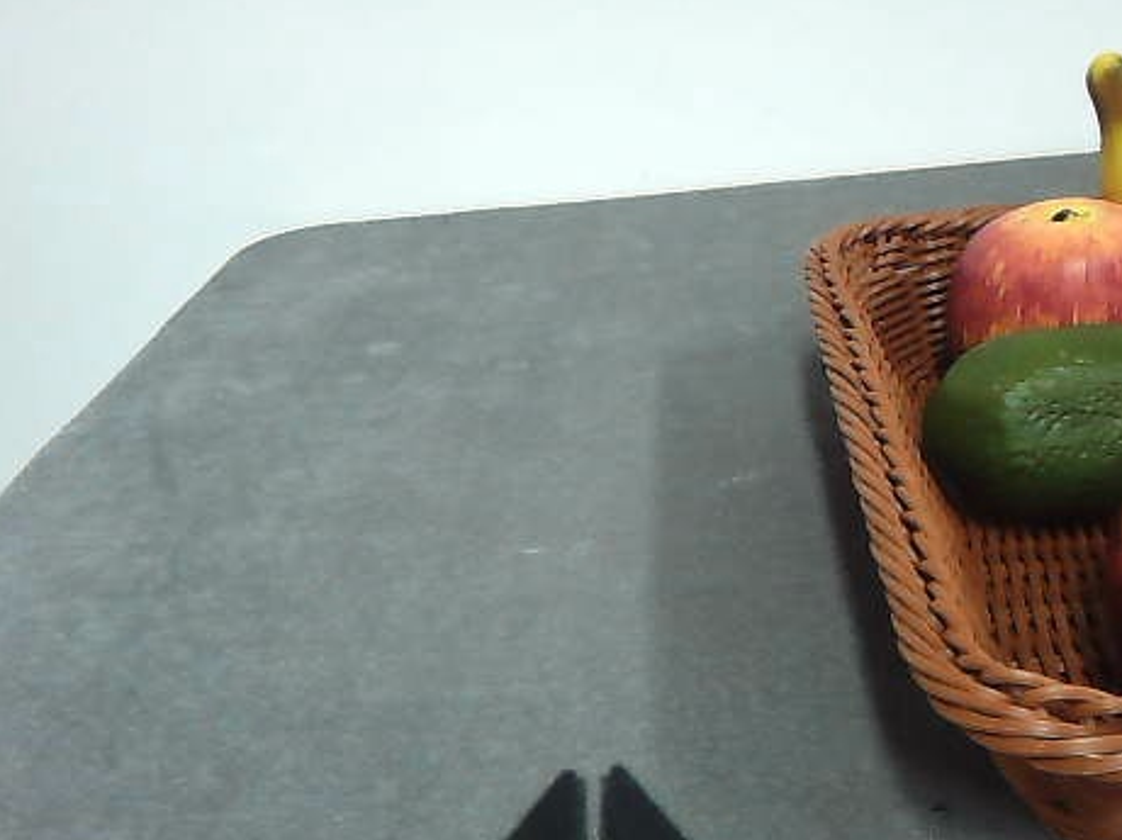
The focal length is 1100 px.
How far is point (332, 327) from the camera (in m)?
0.574
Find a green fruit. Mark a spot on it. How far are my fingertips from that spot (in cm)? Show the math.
Where the fingertips would meet: at (604, 802), depth ≈ 12.3 cm
Green fruit: at (1045, 420), depth ≈ 30.8 cm
Forward = object depth - fingertip depth = 30.8 - 12.3 = 18.5 cm
Right of the fingertips ≈ 12.4 cm
Down from the fingertips ≈ -6.2 cm
Distance = √(forward² + right² + down²) = √(18.5² + 12.4² + (-6.2)²) = 23.1 cm
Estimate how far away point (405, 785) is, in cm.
28.7
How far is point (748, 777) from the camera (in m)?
0.276
